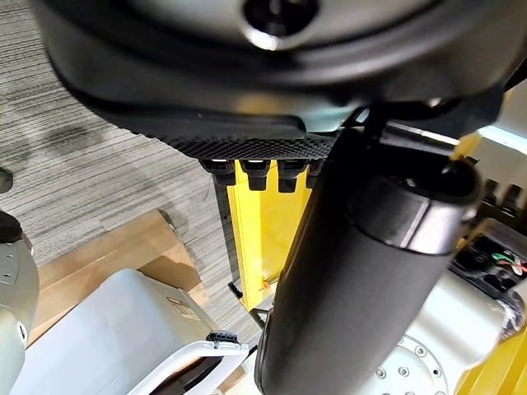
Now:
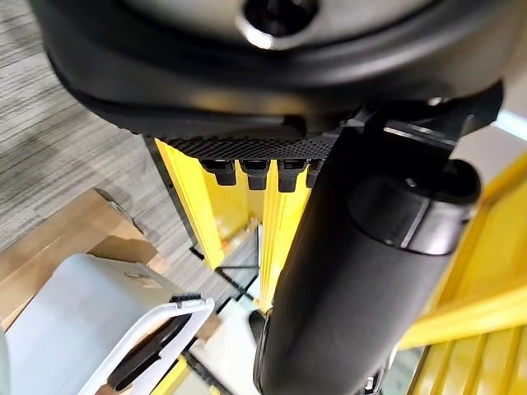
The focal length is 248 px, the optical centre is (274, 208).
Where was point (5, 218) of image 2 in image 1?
[73, 224]
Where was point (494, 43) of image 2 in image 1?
on the gripper
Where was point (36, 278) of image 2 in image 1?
[84, 287]
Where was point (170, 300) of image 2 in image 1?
[207, 337]
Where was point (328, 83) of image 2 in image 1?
on the gripper
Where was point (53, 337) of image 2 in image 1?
[84, 355]
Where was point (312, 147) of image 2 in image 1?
on the gripper
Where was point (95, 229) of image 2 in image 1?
[149, 247]
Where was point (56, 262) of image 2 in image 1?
[106, 273]
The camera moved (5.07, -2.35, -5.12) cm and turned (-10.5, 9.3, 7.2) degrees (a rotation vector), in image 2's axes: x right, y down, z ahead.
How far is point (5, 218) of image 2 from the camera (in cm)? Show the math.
Match in image 1: (73, 224)
Lens distortion: small
Corrected for the turn = (73, 224) rotated by (10.5, -9.3, -7.2) degrees = (-2, 209)
Shift in y = 209 - 218 = -9 px, too small to triangulate
Depth ≈ 65.4 cm
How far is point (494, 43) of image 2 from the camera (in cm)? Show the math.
Match in image 1: it moves with the camera, so can't triangulate
Depth ≈ 3.7 cm
